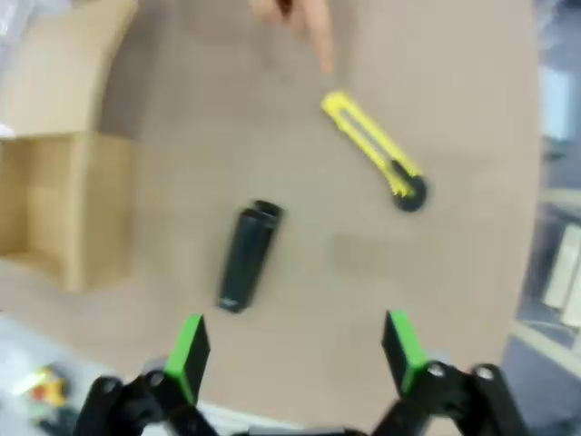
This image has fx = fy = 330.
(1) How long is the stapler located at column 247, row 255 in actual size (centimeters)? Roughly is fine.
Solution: Roughly 12 centimeters.
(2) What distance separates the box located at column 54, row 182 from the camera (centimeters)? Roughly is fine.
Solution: That's 41 centimeters.
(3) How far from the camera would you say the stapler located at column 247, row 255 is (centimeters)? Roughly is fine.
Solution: Close to 31 centimeters.
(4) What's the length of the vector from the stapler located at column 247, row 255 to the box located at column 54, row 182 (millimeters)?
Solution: That's roughly 353 millimeters.
